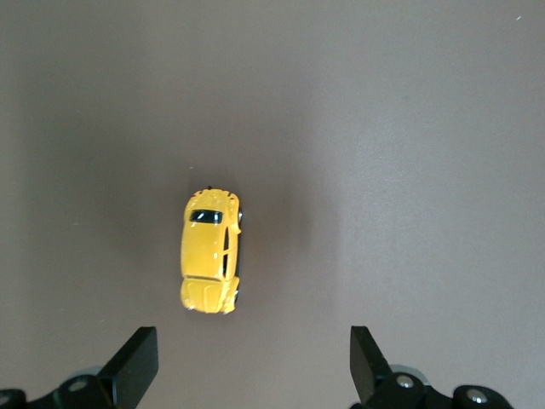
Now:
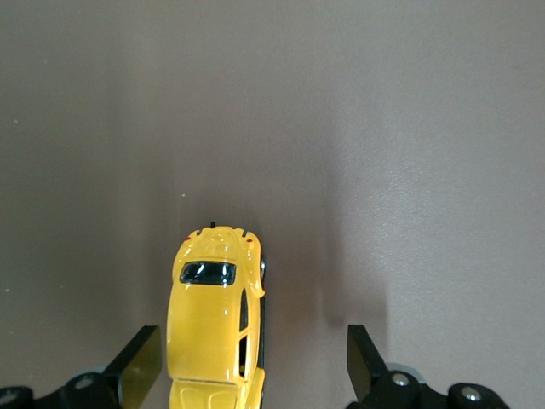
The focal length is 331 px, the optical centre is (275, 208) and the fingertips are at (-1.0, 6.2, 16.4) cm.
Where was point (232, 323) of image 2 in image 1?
[218, 245]
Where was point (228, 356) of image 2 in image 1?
[216, 263]
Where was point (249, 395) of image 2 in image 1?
[229, 290]
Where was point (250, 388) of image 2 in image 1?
[229, 285]
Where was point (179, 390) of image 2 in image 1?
[187, 284]
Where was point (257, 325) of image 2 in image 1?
[235, 249]
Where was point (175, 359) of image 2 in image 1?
[185, 265]
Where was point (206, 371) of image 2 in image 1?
[203, 271]
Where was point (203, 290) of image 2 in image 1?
[202, 226]
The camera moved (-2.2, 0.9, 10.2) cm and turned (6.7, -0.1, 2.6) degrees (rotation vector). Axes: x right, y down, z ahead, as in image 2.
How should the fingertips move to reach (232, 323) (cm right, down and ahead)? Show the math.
In image 1: (218, 245)
Lens distortion: small
With the camera's turn undone = (218, 245) rotated by (-6.7, 0.1, -2.6) degrees = (220, 287)
Disparity in y = 287 - 323 = -36 px
Pixels from centre = 287 - 208 = 79 px
Depth = (focal length · move down - pixels from centre · move ahead) / disparity = (331 · 0.9 - 79 · 10.2) / (-36) = (297.9 - 805.8) / (-36) = -507.9 / (-36) = 14.1 cm
Right of the camera = (x - centre x) · depth / focal length = (232 - 275) · 14.1 / 331 = -1.8 cm
Down from the camera = (y - centre y) · depth / focal length = (323 - 208) · 14.1 / 331 = 4.9 cm
Offset = (right, down, depth) - fingertips = (-1.8, 4.9, 14.1) - (-1.0, 6.2, 16.4) = (-0.8, -1.3, -2.3) cm
Is that point where the fingertips would close? maybe
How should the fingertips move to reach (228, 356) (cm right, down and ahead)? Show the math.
In image 1: (216, 263)
Lens distortion: small
With the camera's turn undone = (216, 263) rotated by (-6.7, 0.1, -2.6) degrees = (219, 306)
Disparity in y = 306 - 356 = -50 px
Pixels from centre = 306 - 208 = 98 px
Depth = (focal length · move down - pixels from centre · move ahead) / disparity = (331 · 0.9 - 98 · 10.2) / (-50) = (297.9 - 999.6) / (-50) = -701.7 / (-50) = 14.0 cm
Right of the camera = (x - centre x) · depth / focal length = (228 - 275) · 14.0 / 331 = -2.0 cm
Down from the camera = (y - centre y) · depth / focal length = (356 - 208) · 14.0 / 331 = 6.3 cm
Offset = (right, down, depth) - fingertips = (-2.0, 6.3, 14.0) - (-1.0, 6.2, 16.4) = (-1.0, 0.1, -2.4) cm
Is that point where the fingertips would close? yes
